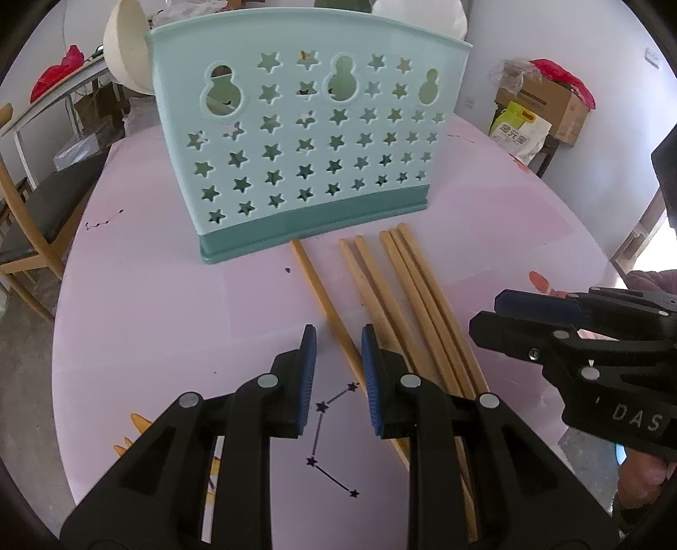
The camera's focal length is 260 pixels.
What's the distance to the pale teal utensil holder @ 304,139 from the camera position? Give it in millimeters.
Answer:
Estimated at 132 mm.
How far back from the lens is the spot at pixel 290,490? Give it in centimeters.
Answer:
Approximately 8.3 cm.
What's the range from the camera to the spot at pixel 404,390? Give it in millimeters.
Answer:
I'd estimate 72 mm.
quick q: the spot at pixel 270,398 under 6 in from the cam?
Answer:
Yes.
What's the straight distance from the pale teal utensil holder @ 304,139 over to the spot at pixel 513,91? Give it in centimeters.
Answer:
That's roughly 139.9 cm.
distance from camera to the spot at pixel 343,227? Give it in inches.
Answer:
Looks like 7.5 in.
